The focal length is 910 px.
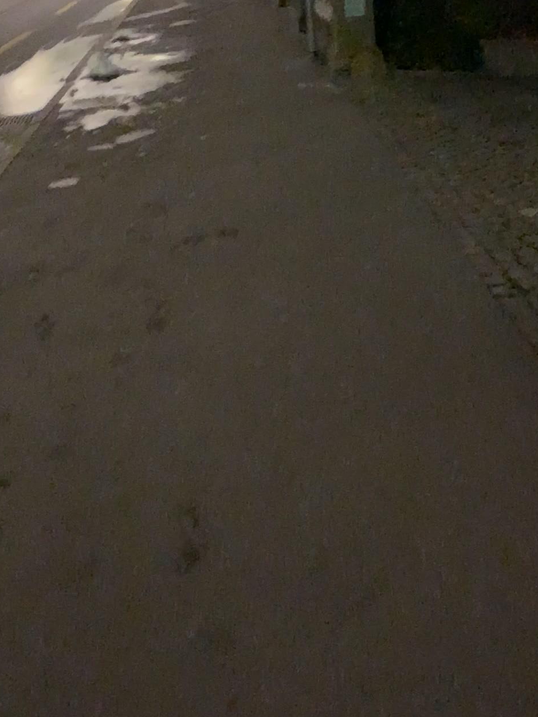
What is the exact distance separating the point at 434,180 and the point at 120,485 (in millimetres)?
2769

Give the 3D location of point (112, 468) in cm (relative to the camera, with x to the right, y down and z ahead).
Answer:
(-43, 30, 255)

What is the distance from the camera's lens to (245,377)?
2.93 meters

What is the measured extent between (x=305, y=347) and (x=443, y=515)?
102 centimetres

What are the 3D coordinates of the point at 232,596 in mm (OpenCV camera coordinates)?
(-78, 516, 2023)

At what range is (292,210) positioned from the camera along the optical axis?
4.40 meters

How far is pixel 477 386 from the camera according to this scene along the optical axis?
271 cm

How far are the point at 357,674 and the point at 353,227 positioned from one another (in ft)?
8.55

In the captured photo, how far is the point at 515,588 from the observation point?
1928 mm

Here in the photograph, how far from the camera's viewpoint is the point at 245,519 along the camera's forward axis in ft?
7.45

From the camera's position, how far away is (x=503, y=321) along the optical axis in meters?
3.08

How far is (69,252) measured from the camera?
4.22 meters

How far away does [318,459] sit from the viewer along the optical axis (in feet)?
8.10

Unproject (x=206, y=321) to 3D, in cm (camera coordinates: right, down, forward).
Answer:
(-23, -14, 335)

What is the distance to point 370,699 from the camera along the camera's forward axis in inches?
68.1

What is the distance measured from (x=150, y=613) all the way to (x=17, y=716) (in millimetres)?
332
